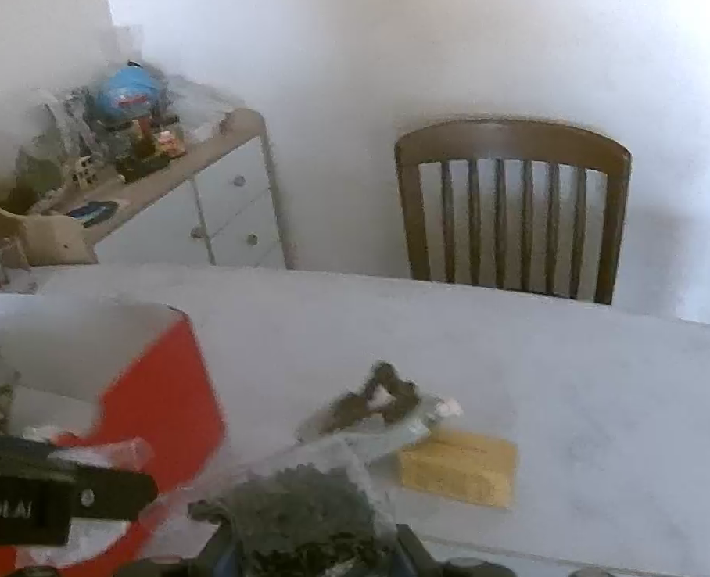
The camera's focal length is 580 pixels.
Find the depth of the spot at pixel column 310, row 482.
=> 131 millimeters
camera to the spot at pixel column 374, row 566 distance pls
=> 121 millimeters
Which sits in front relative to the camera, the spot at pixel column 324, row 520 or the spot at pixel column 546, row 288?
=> the spot at pixel column 324, row 520
